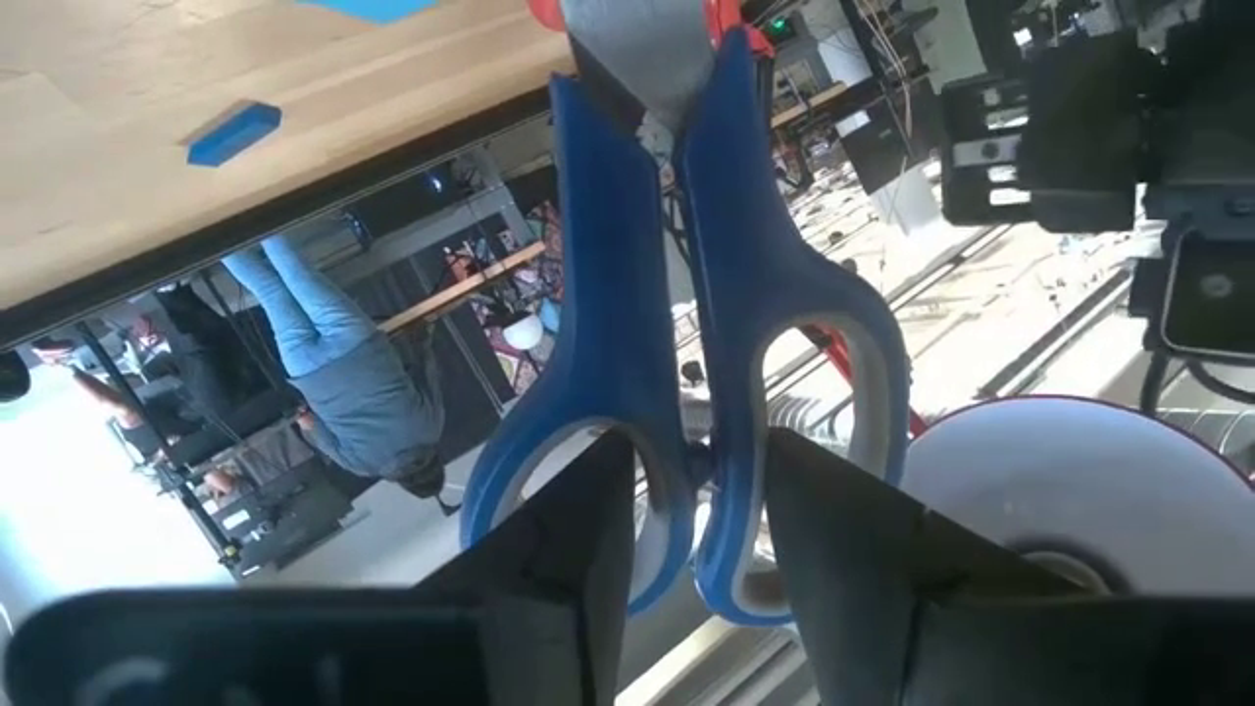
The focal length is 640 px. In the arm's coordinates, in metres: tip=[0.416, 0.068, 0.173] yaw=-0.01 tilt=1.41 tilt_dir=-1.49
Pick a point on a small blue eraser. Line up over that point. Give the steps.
Small blue eraser: at (250, 124)
Where the gripper would land: (675, 442)
Error right in the picture ≈ -0.129 m
Error up in the picture ≈ -0.239 m (measured parallel to the ground, though from here the point appears above the landing spot)
Picture right, in the arm's axes = (cos(yaw), sin(yaw)) = (cos(-0.01), sin(-0.01)) = (1.000, -0.010)
Picture up, in the arm's axes = (-sin(yaw), cos(yaw)) = (0.010, 1.000)
Move = error right × picture right + error up × picture up = -0.129 × (1.000, -0.010) + (-0.239) × (0.010, 1.000) = (-0.131, -0.238) m
Goal = tip + move = (0.416, 0.068) + (-0.131, -0.238) = (0.285, -0.170) m
Distance to move = √((-0.131)² + (-0.238)²) = 0.272 m
Lined up before moving (within 0.02 m)? 0.272 ≥ 0.02, so no
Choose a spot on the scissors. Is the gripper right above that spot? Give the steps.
Scissors: at (663, 55)
Where the gripper would land: (675, 442)
Error right in the picture ≈ 0.029 m
Error up in the picture ≈ 0.000 m
Picture right, in the arm's axes = (cos(yaw), sin(yaw)) = (cos(-0.01), sin(-0.01)) = (1.000, -0.010)
Picture up, in the arm's axes = (-sin(yaw), cos(yaw)) = (0.010, 1.000)
Move = error right × picture right + error up × picture up = 0.029 × (1.000, -0.010) + 0.000 × (0.010, 1.000) = (0.029, 0.000) m
Goal = tip + move = (0.416, 0.068) + (0.029, 0.000) = (0.445, 0.068) m
Distance to move = √(0.029² + 0.000²) = 0.029 m
Lined up (within 0.02 m)? 0.029 ≥ 0.02, so no
